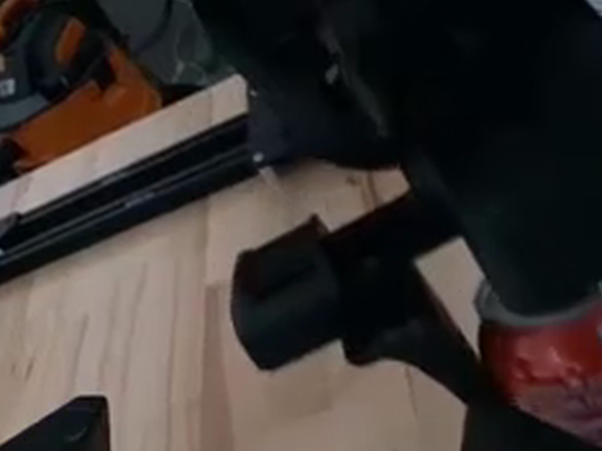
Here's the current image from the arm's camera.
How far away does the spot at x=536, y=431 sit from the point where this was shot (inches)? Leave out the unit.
4
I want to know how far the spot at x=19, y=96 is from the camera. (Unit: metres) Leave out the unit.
2.27
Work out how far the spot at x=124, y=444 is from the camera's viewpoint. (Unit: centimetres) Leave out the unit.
55
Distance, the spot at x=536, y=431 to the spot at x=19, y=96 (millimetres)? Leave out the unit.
2353
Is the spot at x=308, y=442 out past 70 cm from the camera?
No
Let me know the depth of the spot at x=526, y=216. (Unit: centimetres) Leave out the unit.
18
